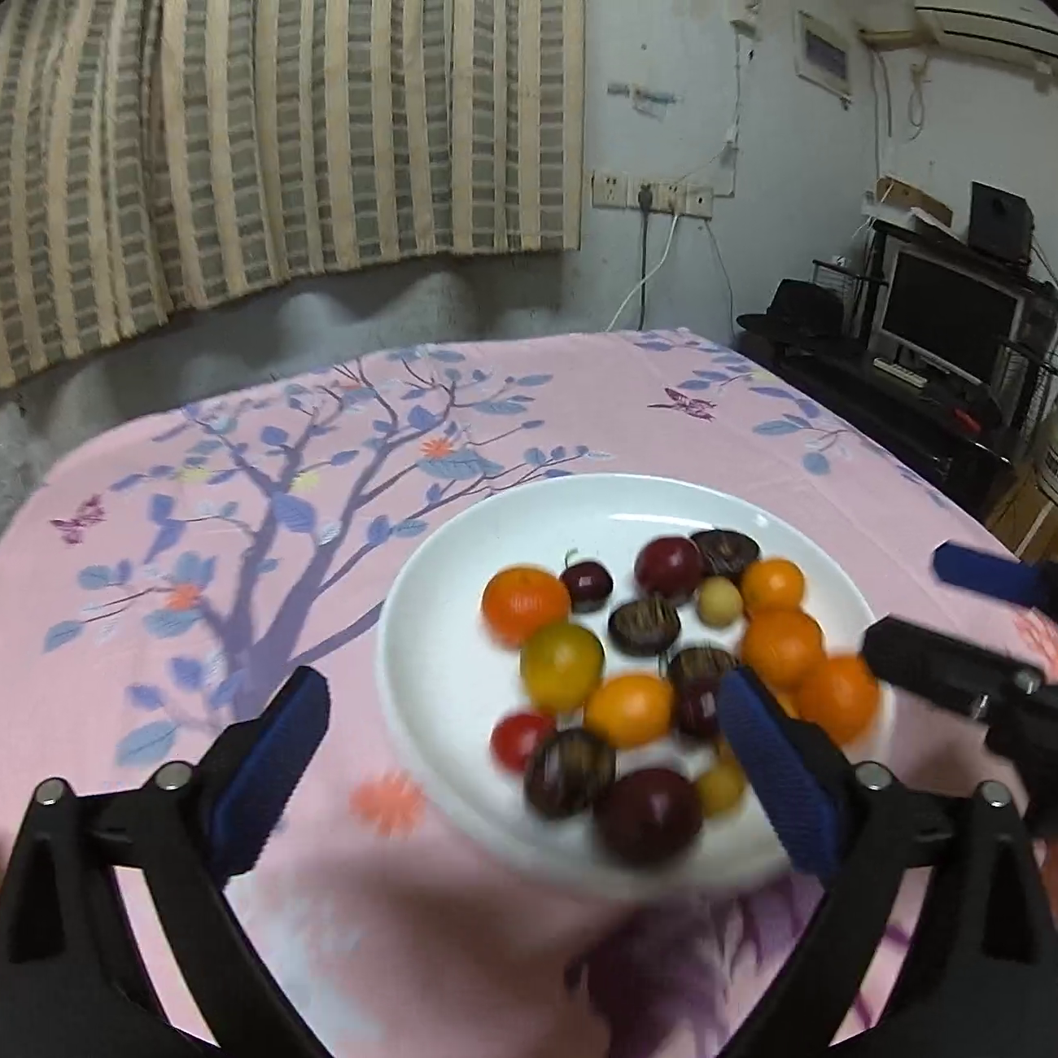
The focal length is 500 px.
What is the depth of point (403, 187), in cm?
74.8
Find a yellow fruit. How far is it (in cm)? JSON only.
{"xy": [563, 655], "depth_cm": 20.1}
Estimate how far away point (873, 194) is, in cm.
85.7
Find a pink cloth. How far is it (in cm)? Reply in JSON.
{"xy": [206, 548], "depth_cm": 30.7}
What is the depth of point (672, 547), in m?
0.26
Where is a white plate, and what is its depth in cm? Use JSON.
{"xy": [446, 681], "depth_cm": 22.8}
